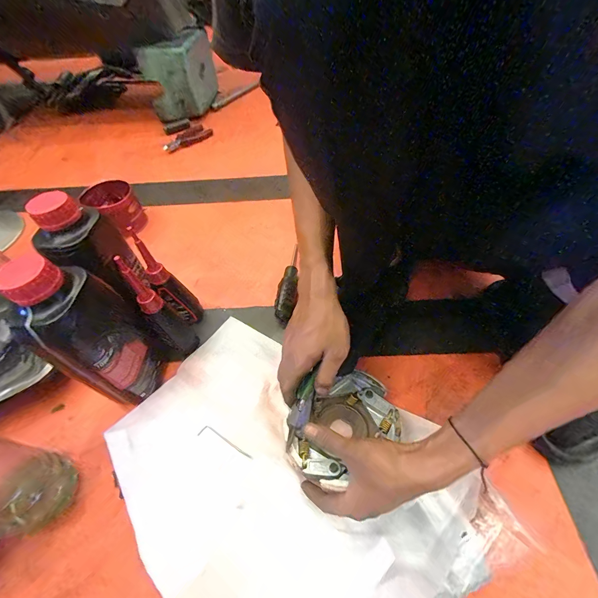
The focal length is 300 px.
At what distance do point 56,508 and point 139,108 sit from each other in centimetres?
137.8

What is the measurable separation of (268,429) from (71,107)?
136.4 centimetres

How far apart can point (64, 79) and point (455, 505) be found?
1.753 m

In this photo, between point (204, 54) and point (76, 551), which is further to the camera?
point (204, 54)

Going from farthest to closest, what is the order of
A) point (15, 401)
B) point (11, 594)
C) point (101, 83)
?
point (101, 83)
point (15, 401)
point (11, 594)

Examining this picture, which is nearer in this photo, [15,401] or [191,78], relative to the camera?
[15,401]

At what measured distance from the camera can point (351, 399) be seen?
0.403 metres

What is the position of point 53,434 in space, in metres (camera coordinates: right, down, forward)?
(-0.333, 0.184, 0.413)

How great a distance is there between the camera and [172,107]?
2.976 feet

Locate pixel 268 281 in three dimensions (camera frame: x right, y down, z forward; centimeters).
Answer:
(-5.5, -3.2, 55.1)

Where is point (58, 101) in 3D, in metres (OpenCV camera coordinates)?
(-0.844, -0.693, 1.066)

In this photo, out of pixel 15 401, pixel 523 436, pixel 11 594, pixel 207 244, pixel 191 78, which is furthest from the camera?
pixel 191 78

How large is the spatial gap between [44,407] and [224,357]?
0.259 m

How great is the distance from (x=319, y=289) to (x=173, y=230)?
46.8 cm

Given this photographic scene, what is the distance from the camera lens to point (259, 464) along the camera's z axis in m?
0.373

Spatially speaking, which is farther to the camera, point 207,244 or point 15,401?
point 207,244

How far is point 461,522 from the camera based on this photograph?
31.0cm

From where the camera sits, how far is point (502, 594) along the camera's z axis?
0.996ft

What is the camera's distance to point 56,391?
45.4 centimetres

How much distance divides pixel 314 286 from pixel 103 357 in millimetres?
246

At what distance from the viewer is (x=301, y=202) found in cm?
38.3

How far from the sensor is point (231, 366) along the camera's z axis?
1.496 feet

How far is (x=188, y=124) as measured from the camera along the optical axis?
95.3 centimetres
